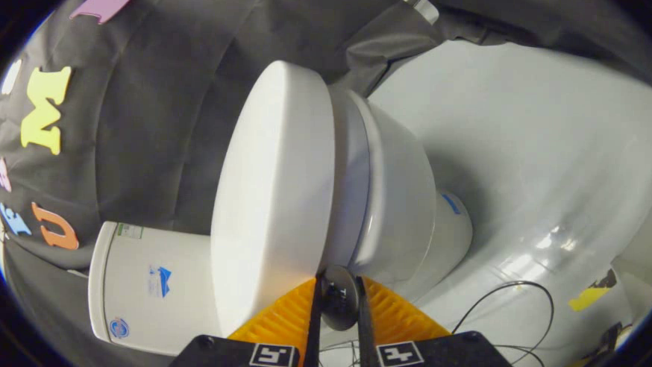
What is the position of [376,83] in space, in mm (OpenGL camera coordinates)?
(197, 465, -876)

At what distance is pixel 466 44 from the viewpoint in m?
0.509

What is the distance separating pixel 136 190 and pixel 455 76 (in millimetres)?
1294

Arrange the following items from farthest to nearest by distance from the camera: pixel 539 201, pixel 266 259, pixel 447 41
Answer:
1. pixel 447 41
2. pixel 539 201
3. pixel 266 259

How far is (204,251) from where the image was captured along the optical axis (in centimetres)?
50.3

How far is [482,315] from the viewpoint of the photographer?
12.65 inches

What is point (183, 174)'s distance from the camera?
3.007 feet

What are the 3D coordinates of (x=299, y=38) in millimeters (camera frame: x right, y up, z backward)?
(-109, 621, -737)

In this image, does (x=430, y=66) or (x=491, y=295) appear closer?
(x=491, y=295)

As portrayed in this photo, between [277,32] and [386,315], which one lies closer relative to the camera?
[386,315]

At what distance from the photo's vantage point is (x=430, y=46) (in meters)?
0.657

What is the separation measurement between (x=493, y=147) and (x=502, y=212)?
0.166 meters

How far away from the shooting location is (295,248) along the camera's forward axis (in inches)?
5.36

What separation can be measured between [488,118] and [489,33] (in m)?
0.326

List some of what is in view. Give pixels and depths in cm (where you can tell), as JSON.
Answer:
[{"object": "white glossy floor", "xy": [528, 159], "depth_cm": 35.1}, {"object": "tank", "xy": [148, 287]}, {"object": "seat", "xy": [350, 175]}, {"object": "bowl", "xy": [400, 204]}, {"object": "small dark round knob", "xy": [341, 300]}, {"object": "black cloth wall", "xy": [170, 100], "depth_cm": 70.6}]

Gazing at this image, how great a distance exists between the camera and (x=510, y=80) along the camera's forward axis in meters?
0.393

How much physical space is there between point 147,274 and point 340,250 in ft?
1.601

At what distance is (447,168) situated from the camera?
515mm
